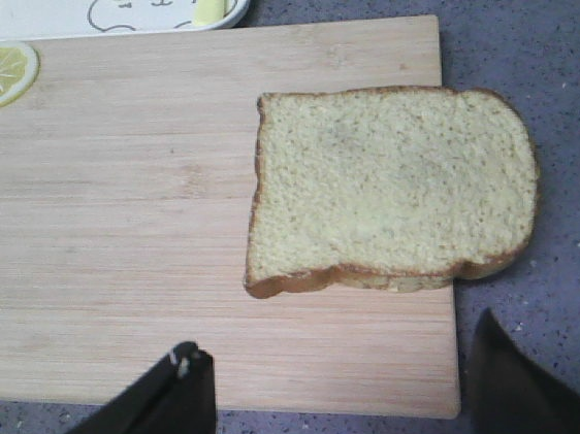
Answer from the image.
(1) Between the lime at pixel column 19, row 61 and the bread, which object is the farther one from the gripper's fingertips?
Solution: The lime.
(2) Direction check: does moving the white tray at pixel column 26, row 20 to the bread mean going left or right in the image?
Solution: Right.
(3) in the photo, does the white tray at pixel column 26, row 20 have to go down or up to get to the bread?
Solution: Down.
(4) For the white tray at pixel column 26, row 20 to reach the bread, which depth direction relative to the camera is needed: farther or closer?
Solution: Closer.
